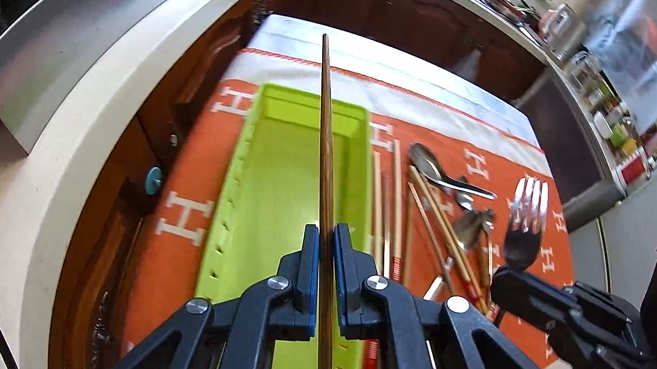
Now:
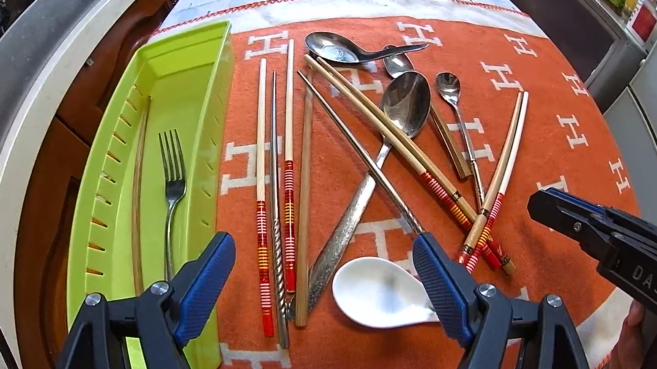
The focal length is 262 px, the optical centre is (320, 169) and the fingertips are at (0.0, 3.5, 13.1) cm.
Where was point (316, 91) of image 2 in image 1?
[418, 204]
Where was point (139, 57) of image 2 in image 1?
[262, 93]
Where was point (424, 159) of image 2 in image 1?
[470, 272]
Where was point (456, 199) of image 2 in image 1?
[480, 299]
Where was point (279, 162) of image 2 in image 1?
[390, 256]
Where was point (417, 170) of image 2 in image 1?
[464, 278]
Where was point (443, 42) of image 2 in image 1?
[489, 175]
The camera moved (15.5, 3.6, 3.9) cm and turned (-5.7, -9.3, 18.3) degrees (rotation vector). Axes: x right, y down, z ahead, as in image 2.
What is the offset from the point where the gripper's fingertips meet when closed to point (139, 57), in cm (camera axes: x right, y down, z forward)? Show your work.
Match in image 1: (262, 93)
Lens distortion: too large to triangulate
Depth ≈ 21.5 cm
Right of the camera ≈ -19.8 cm
Down from the camera ≈ -12.2 cm
From the fingertips = (right, down, depth) - fingertips = (-19.8, -12.2, 21.5) - (0.0, 3.5, 13.1) = (-19.8, -15.7, 8.4) cm
Between the fingers? no
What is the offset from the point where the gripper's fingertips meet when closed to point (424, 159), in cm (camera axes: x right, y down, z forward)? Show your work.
Match in image 1: (470, 272)
Lens distortion: too large to triangulate
Depth ≈ 17.6 cm
Right of the camera ≈ 7.4 cm
Down from the camera ≈ -0.7 cm
From the fingertips = (right, down, depth) - fingertips = (7.4, -0.7, 17.6) - (0.0, 3.5, 13.1) = (7.4, -4.2, 4.5) cm
Between the fingers? no
